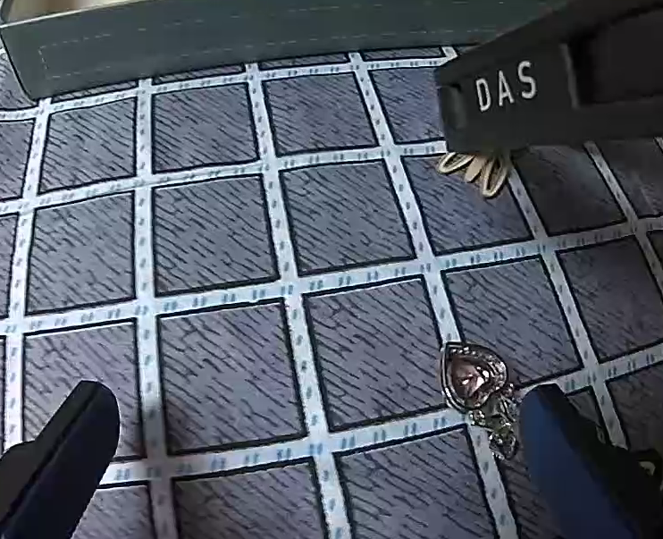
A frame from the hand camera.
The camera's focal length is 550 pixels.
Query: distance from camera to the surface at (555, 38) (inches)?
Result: 2.6 in, roughly.
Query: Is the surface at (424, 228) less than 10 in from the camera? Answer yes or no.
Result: Yes.
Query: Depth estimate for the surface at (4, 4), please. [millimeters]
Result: Estimated at 154 mm.
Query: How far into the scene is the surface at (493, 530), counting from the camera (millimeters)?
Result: I'd say 121 mm.
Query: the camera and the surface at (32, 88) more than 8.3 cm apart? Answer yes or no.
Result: Yes.
